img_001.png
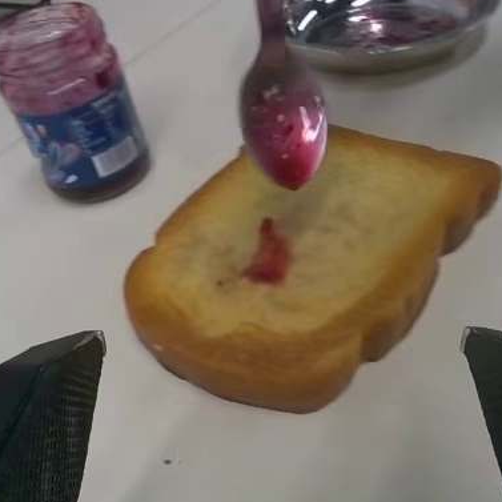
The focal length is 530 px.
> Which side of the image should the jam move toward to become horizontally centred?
right
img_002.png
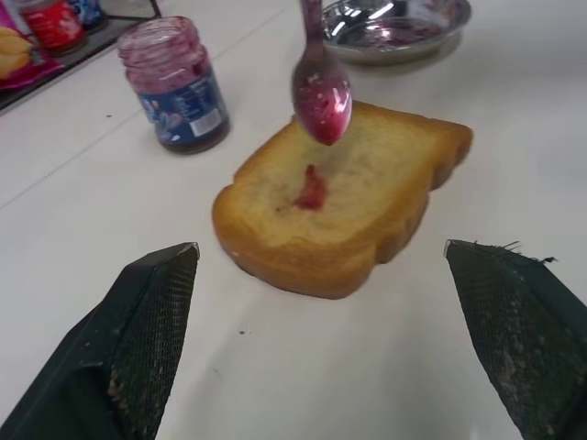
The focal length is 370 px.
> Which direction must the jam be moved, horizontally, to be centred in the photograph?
right
